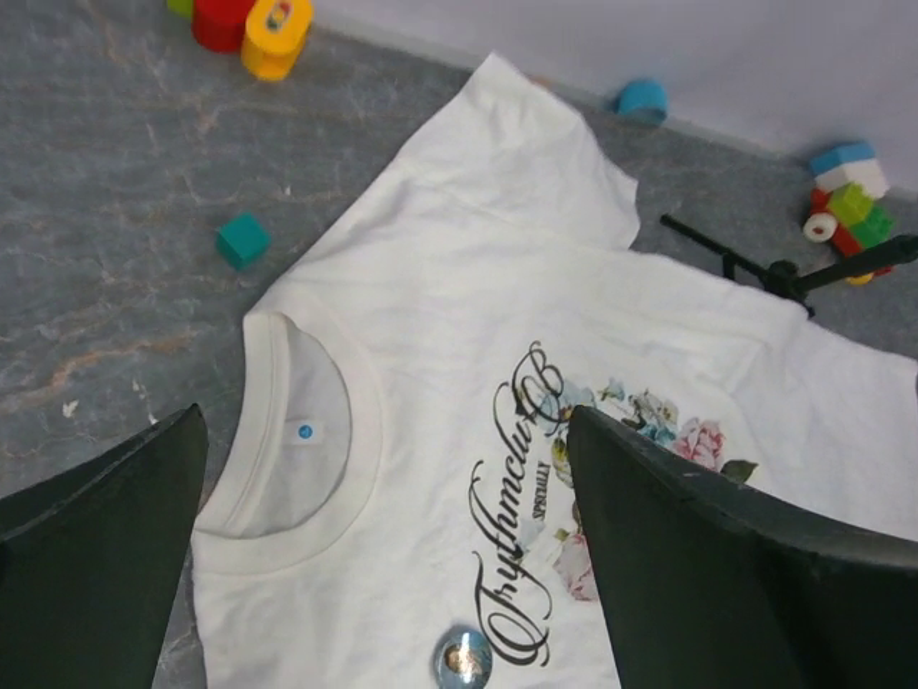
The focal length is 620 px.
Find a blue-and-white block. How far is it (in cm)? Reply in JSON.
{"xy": [857, 151], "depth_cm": 67.3}
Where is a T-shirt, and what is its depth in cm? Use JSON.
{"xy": [468, 315], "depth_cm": 47.3}
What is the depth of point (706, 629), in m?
0.08
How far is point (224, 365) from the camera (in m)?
0.40
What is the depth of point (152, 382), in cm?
38.1
